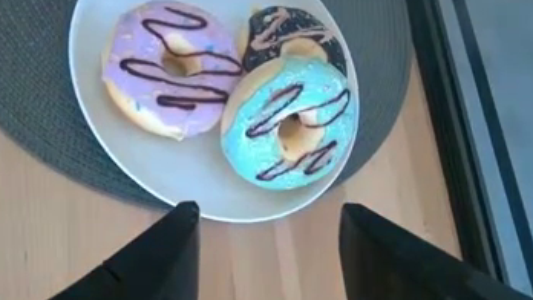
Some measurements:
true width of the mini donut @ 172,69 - 73 mm.
